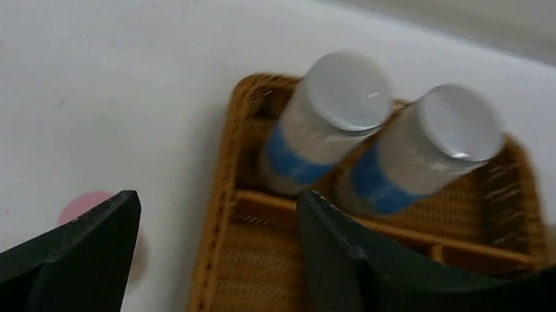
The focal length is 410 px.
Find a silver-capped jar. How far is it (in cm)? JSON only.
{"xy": [445, 135], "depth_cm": 25.4}
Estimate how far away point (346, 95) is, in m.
0.257
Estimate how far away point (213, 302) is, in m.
0.328
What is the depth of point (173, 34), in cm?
45.3
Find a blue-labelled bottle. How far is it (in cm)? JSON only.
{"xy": [338, 106], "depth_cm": 25.4}
